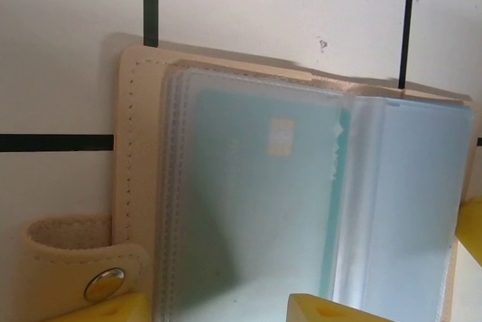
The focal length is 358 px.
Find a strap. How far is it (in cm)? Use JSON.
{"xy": [63, 249], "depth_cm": 8.1}
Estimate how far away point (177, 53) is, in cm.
9.4
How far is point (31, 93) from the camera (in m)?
0.079
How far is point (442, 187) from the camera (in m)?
0.147
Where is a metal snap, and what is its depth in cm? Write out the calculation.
Position in the image: (105, 282)
Opposite edges: (87, 300), (121, 269)
Span in the image = sqrt((121 - 87)**2 + (300 - 269)**2) = 46 px
Real span ~ 1.0 cm
Depth = focal length * real span / span in the image = 358 * 1.0 / 46 = 7.8 cm
